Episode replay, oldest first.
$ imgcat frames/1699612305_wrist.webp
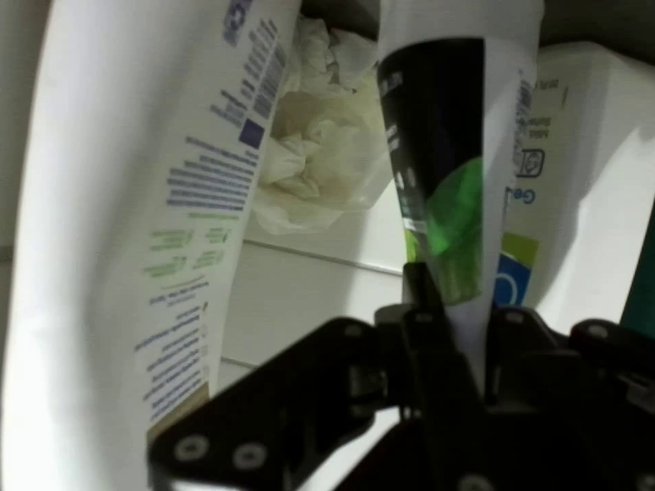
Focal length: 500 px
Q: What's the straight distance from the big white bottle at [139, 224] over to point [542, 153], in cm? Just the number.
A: 13.5
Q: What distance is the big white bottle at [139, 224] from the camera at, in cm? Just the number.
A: 12.7
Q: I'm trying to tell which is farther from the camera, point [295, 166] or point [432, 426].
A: point [295, 166]
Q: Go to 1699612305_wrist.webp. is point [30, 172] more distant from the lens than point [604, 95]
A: no
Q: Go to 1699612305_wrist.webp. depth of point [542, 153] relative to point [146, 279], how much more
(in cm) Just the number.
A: 3.9
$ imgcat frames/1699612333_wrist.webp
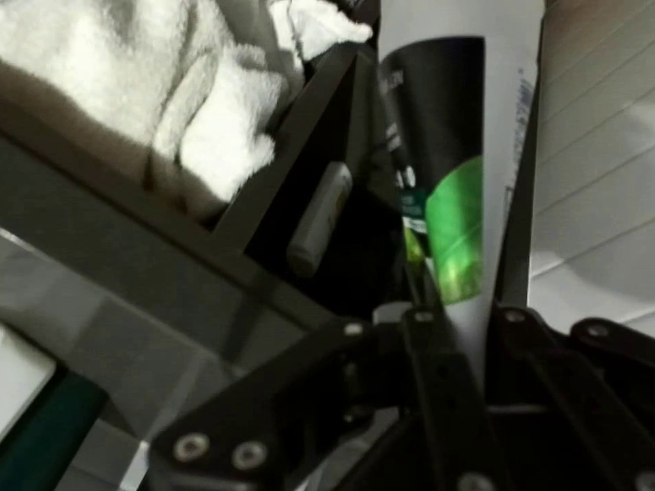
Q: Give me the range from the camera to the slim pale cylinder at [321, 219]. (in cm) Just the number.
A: 45.8
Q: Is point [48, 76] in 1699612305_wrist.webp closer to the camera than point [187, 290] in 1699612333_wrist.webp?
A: yes
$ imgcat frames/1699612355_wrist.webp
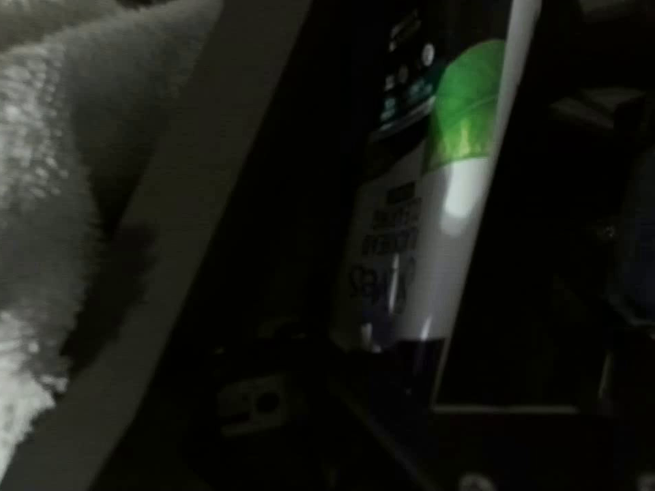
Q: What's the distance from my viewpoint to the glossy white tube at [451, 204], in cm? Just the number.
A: 10.6
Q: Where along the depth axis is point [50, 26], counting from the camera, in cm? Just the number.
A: 10.9
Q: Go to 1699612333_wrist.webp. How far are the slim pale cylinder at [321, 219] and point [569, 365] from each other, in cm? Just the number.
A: 36.7
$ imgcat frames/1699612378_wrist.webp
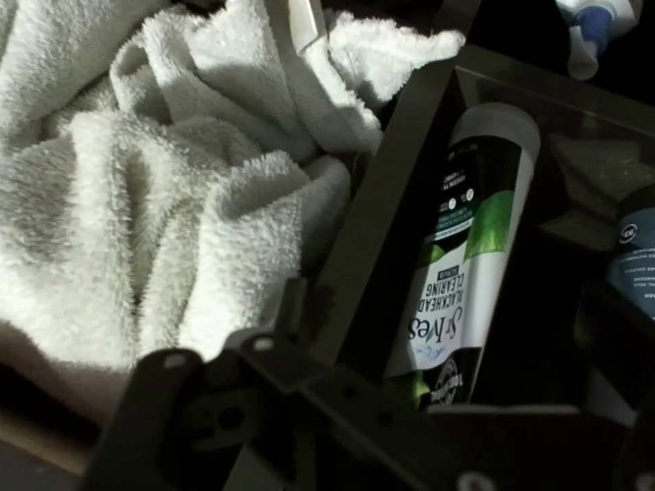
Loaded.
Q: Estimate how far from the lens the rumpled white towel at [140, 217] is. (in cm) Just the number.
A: 19.6
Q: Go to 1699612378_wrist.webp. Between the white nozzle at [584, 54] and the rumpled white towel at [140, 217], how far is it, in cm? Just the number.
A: 31.8
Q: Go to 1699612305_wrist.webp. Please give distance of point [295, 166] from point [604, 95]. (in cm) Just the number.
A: 12.8
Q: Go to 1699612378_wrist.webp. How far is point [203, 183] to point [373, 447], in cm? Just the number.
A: 15.0
